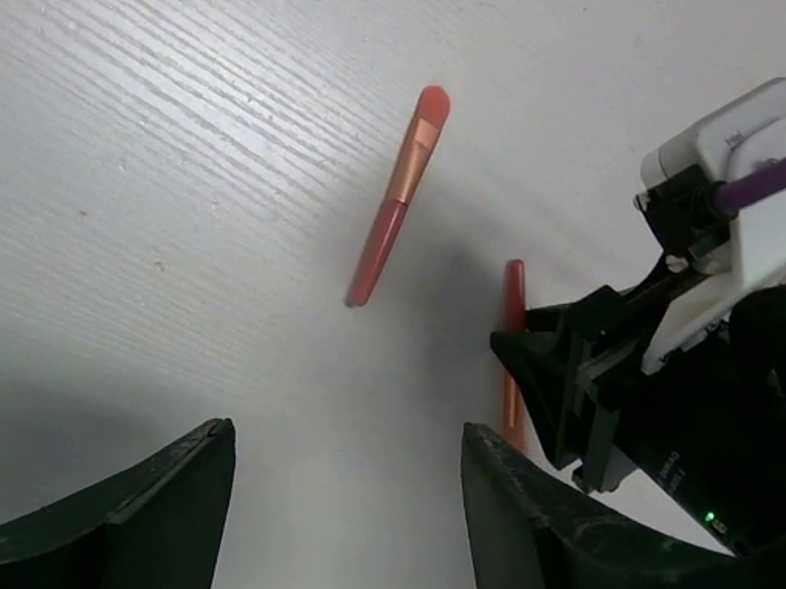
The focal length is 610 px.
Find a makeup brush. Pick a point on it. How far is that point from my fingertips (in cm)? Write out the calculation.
Where the fingertips would meet: at (344, 434), depth: about 14.9 cm
Makeup brush: at (431, 112), depth: about 28.0 cm
Ahead = object depth - fingertip depth = 28.0 - 14.9 = 13.1 cm
Right of the fingertips: about 3.5 cm
Down from the fingertips: about -13.4 cm
Total distance = sqrt(ahead^2 + right^2 + down^2) = sqrt(13.1^2 + 3.5^2 + (-13.4)^2) = 19.1 cm
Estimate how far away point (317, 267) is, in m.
0.28
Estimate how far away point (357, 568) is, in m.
0.33
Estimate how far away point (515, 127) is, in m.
0.30
